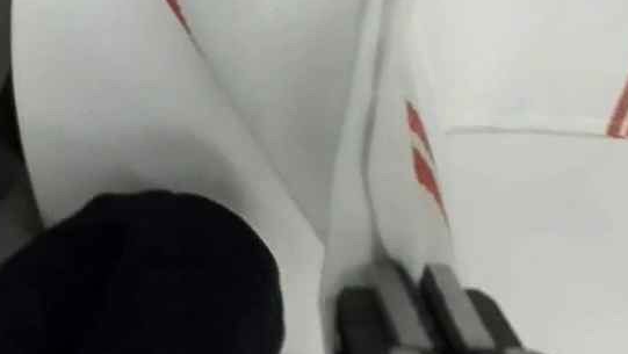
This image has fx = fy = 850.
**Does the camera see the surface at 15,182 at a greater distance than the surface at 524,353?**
yes

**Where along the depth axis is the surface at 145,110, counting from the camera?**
approximately 56.5cm

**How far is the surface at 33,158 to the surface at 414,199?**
approximately 45.7cm

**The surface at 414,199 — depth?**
approximately 16.9cm

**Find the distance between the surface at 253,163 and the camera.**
approximately 59.2cm

